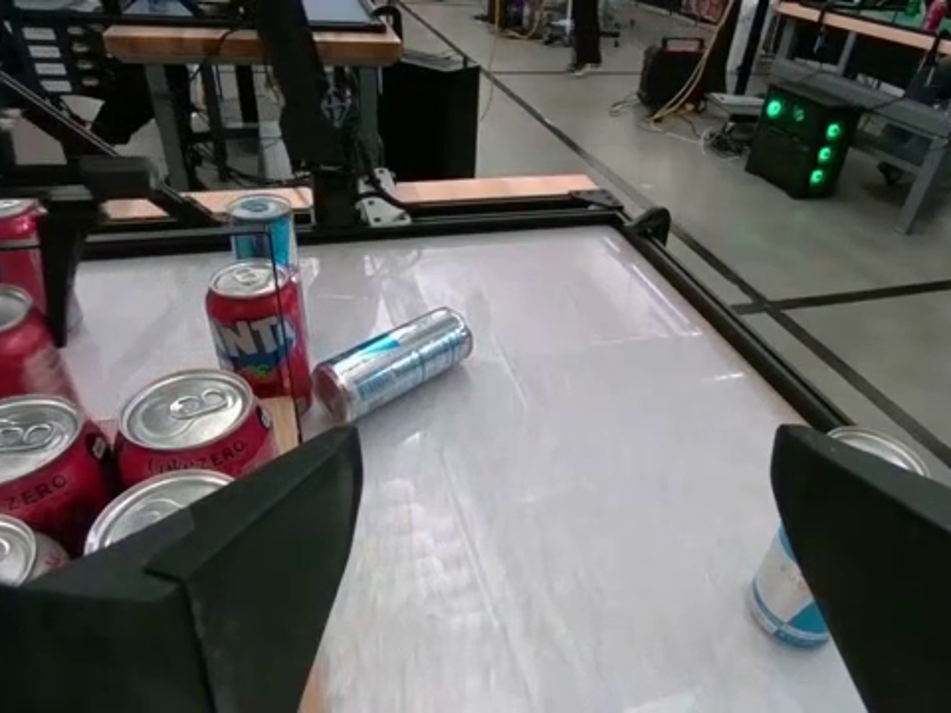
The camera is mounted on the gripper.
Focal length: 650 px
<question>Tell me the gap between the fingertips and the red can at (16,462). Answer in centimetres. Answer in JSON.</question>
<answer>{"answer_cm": 24.4}</answer>
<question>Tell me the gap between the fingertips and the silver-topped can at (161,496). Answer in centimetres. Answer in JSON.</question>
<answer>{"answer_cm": 19.3}</answer>
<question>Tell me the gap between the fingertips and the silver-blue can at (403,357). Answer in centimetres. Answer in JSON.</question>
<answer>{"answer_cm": 42.3}</answer>
